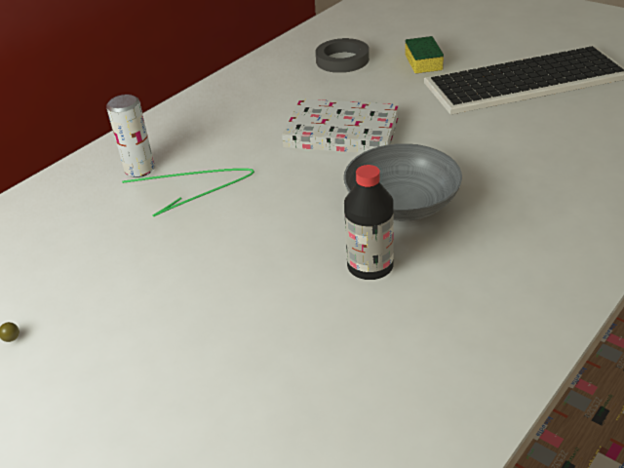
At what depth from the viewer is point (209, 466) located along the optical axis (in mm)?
808

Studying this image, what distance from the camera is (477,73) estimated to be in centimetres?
142.4

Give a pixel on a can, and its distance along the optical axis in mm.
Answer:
(131, 136), 1204 mm

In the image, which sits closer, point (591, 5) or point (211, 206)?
point (211, 206)

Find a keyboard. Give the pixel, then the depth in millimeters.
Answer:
[525,79], 1396 millimeters

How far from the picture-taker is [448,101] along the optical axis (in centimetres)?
135.5

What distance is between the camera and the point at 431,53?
1465 millimetres

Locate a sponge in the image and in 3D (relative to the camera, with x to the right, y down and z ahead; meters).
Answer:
(424, 55), at (0.221, -0.351, 1.460)

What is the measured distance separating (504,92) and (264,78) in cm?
47.5

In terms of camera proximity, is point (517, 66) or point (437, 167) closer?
point (437, 167)

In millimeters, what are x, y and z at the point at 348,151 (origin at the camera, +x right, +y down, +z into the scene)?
(63, -141, 1274)

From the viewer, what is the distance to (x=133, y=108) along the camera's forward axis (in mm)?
1181

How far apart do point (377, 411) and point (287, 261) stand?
291 mm

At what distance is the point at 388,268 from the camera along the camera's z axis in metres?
1.022

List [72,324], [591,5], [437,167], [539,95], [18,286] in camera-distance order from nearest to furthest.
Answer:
1. [72,324]
2. [18,286]
3. [437,167]
4. [539,95]
5. [591,5]

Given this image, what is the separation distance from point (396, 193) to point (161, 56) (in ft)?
3.047

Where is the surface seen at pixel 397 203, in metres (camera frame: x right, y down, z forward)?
(0.131, -0.047, 1.146)

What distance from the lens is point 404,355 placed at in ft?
2.994

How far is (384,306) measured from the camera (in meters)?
0.980

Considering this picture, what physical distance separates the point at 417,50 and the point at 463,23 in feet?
0.745
